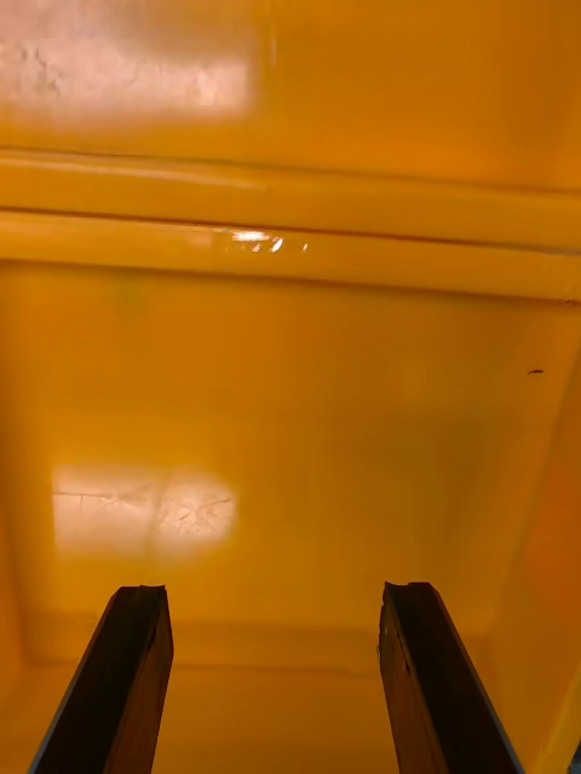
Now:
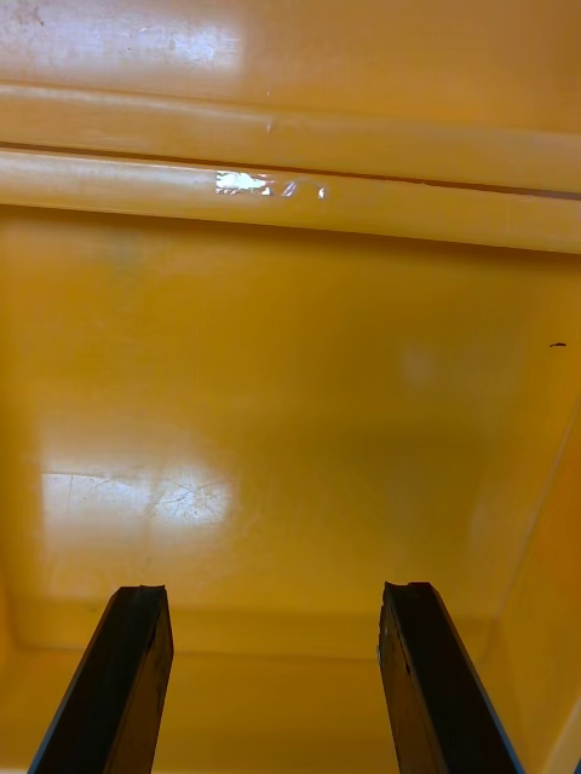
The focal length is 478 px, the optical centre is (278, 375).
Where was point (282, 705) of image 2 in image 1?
[282, 717]
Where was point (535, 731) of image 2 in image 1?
[525, 741]
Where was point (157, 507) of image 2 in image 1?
[162, 526]
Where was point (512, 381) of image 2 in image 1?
[494, 405]
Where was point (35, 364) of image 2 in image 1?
[48, 393]
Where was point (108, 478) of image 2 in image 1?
[115, 498]
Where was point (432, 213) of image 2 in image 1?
[405, 264]
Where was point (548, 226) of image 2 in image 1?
[510, 274]
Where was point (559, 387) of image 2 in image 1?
[539, 411]
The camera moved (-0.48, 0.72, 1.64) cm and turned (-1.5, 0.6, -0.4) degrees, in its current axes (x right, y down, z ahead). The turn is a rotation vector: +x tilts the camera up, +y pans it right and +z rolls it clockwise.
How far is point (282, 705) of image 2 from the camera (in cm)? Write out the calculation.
Same point in image 1: (282, 717)
Lens distortion: small
Without the rotation = (282, 717) rotated by (1.5, -0.6, 0.4) degrees = (275, 698)
Parallax in x = 275 − 282 = -7 px, too small to triangulate
Depth ≈ 28.9 cm
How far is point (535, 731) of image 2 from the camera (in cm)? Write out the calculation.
Same point in image 1: (525, 741)
Lens distortion: too large to triangulate
Depth ≈ 25.9 cm
